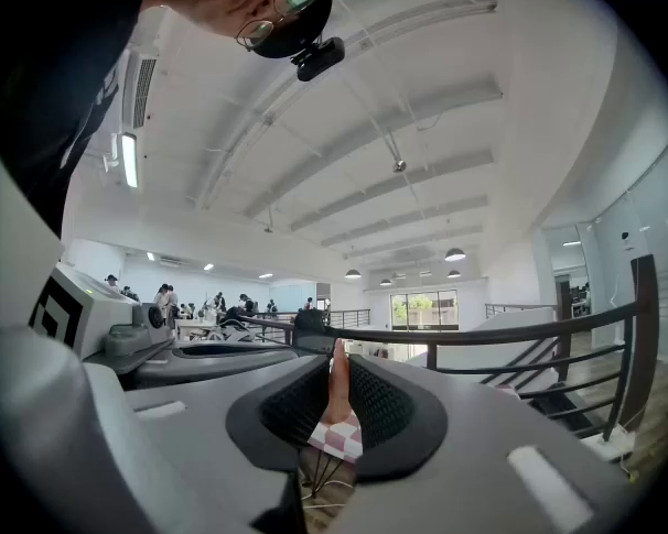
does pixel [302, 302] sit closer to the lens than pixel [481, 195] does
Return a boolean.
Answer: False
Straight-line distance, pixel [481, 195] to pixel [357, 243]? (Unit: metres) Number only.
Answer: 4.09
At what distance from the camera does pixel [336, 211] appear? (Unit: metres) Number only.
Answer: 4.15
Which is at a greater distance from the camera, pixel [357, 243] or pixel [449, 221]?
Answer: pixel [357, 243]
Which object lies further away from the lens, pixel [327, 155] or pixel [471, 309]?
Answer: pixel [471, 309]
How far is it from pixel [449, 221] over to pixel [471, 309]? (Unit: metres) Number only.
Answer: 3.13
